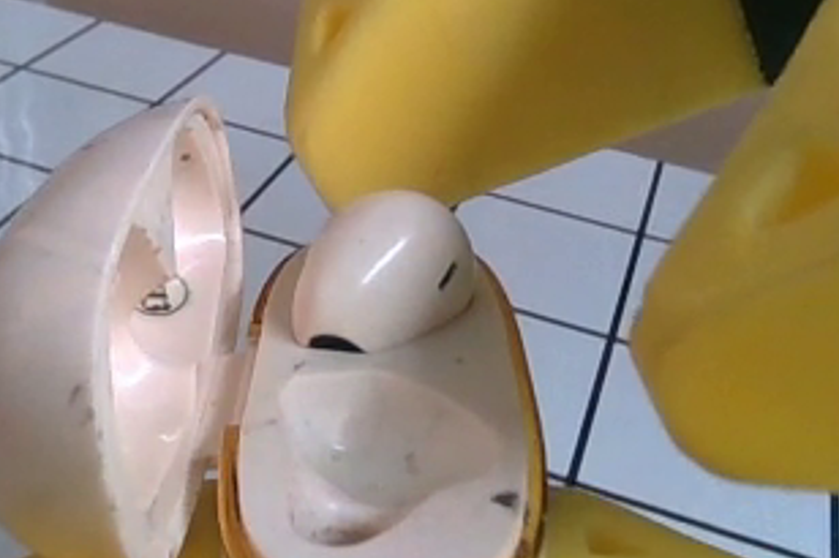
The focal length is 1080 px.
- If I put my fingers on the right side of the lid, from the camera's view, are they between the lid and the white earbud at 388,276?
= yes
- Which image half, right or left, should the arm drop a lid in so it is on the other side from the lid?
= right
